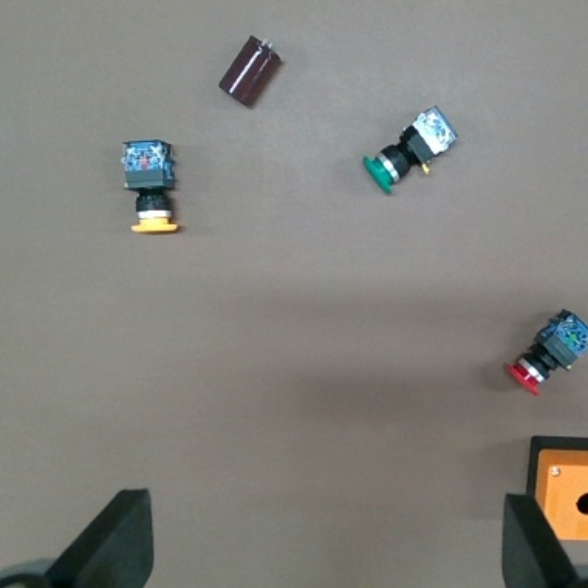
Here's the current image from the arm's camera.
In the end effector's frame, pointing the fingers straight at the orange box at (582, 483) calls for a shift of 7.9 in right and 6.0 in down.
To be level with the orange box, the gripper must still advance 13.6 in.
